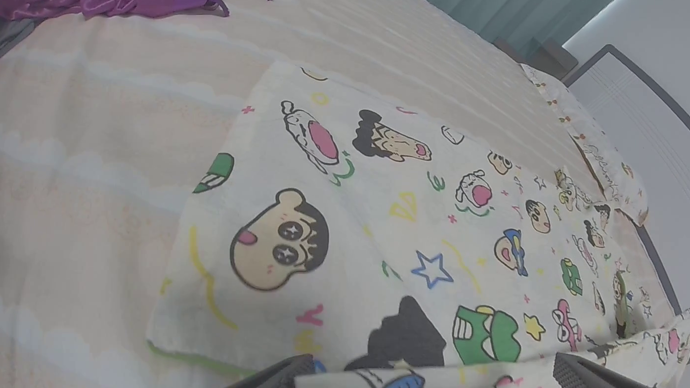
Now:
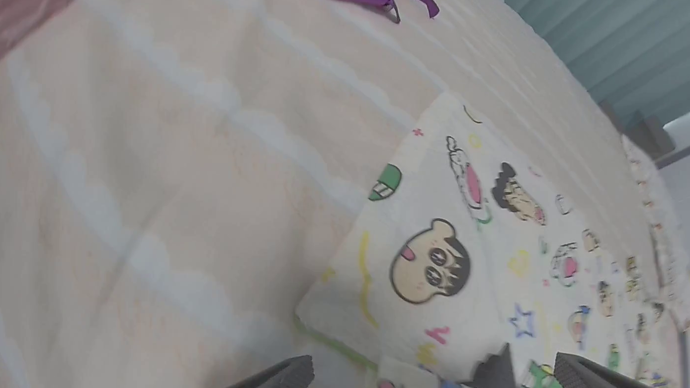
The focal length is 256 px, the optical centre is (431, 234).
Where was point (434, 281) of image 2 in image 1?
[287, 259]
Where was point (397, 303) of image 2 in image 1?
[250, 296]
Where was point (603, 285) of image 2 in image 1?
[531, 203]
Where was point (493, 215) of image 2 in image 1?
[356, 166]
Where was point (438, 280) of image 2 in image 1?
[292, 257]
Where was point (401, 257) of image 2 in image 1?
[238, 243]
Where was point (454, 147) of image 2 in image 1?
[292, 109]
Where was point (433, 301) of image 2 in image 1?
[292, 282]
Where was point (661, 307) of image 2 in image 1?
[606, 209]
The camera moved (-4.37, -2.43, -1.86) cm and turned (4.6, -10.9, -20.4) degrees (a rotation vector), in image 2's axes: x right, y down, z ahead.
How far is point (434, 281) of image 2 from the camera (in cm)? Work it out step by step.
Match in image 1: (287, 259)
Lens distortion: too large to triangulate
Depth ≈ 12.5 cm
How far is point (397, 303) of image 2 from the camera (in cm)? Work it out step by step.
Match in image 1: (250, 296)
Lens distortion: too large to triangulate
Depth ≈ 11.2 cm
